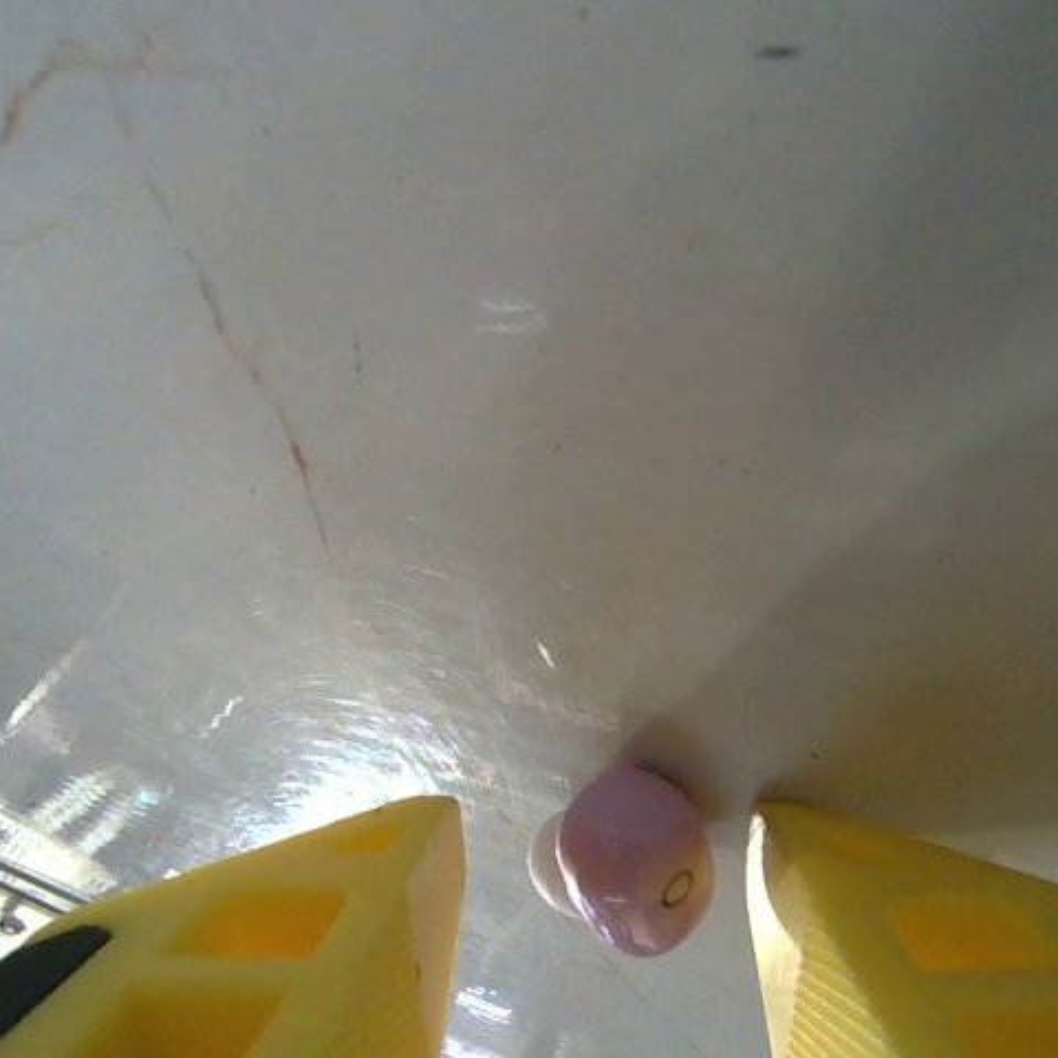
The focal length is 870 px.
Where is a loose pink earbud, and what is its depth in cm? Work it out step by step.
Position in the image: (633, 860)
Edges: (571, 802), (696, 926)
Size in pixels = √((696 - 571)² + (926 - 802)²) = 176 px
Actual size ≈ 1.8 cm
Depth = focal length · actual size / size in pixels = 870 · 1.8 / 176 = 8.9 cm
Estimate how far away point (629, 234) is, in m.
0.053
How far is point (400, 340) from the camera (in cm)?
6.6
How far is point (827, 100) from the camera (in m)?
0.044
